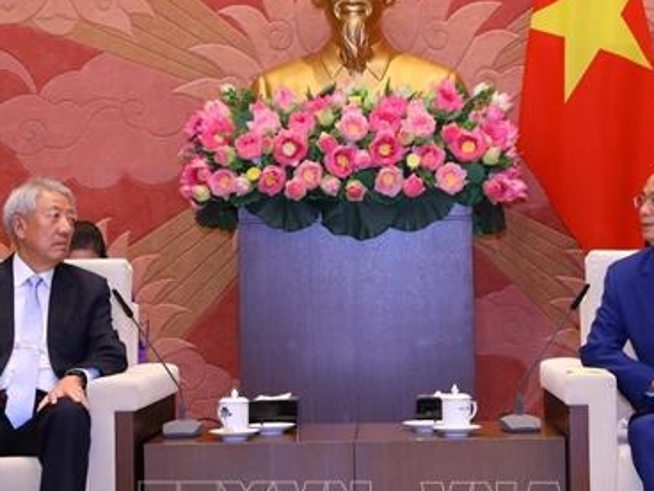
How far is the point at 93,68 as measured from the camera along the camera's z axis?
5.15 m

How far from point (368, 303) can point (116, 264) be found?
0.79 metres

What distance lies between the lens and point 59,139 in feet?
16.9

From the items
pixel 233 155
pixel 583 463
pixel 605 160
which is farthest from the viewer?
pixel 605 160

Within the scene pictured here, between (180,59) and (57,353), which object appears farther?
(180,59)

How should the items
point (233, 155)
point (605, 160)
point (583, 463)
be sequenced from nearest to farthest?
point (583, 463) → point (233, 155) → point (605, 160)

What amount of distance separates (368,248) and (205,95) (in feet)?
4.28

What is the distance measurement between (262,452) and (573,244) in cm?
207

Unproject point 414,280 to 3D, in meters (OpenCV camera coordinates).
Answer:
(0.27, 0.11, 4.12)

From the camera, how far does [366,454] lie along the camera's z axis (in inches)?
132

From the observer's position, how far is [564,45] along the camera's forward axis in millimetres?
4770

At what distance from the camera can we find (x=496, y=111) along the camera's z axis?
4009 mm

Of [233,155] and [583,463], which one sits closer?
[583,463]

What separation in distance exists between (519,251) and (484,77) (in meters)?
0.68

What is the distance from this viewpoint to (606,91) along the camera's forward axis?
4723 mm

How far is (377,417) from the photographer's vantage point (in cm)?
404

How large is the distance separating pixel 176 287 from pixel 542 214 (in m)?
1.44

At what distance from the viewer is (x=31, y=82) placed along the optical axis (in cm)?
515

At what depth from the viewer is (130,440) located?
10.9ft

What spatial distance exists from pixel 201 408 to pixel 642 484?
7.31 feet

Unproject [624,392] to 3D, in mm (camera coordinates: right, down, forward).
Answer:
(779, 384, 3451)

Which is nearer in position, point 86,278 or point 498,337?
point 86,278

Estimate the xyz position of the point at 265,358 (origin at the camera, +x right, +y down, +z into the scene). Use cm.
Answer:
(-19, 35, 411)
